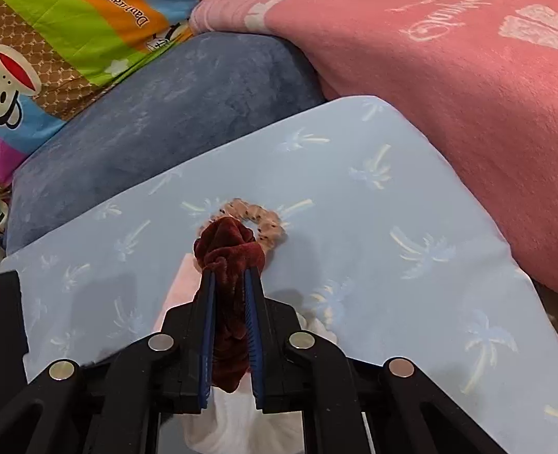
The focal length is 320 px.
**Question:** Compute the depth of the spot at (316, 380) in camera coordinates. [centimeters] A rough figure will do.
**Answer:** 7 centimeters

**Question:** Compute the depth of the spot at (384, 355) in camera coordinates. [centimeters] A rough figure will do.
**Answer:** 18 centimeters

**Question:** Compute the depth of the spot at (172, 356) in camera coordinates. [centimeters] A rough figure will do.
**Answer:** 7 centimeters

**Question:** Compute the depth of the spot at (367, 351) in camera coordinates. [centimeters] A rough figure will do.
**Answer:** 19 centimeters

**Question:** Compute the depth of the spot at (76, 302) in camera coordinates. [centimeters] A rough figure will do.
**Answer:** 29 centimeters

